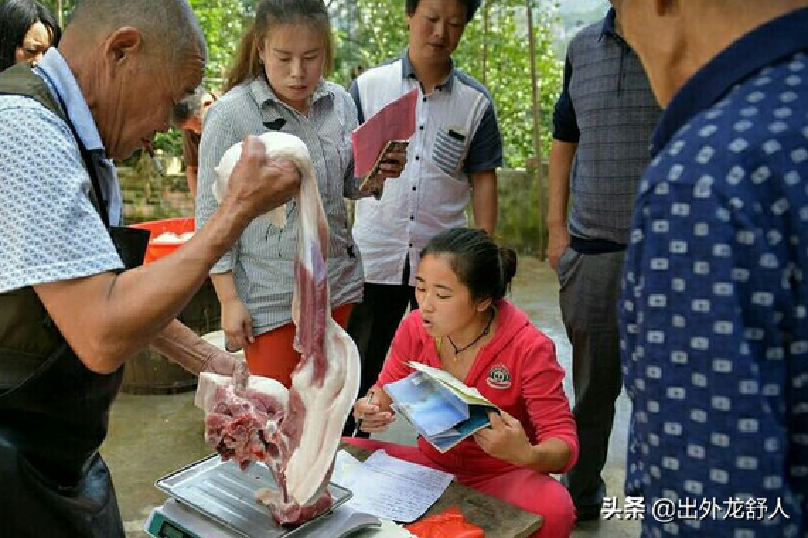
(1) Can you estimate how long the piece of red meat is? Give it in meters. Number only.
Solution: 0.7
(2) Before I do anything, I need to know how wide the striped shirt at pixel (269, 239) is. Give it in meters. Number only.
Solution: 0.4
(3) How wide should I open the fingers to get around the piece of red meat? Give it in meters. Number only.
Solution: 0.3
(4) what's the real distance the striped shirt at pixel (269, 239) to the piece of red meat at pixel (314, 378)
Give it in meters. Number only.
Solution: 0.7
